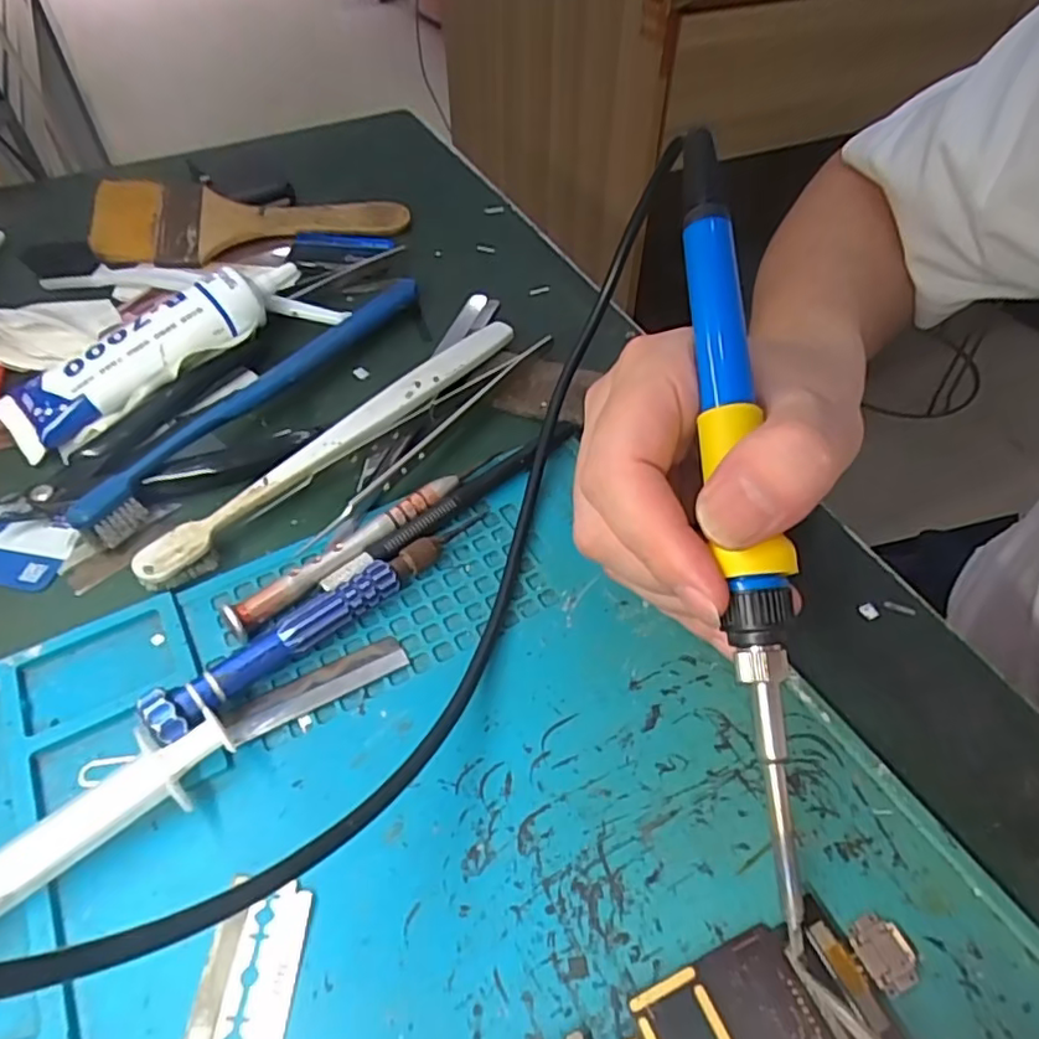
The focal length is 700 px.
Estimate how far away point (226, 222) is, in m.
0.379
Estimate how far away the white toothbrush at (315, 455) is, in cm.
27.8
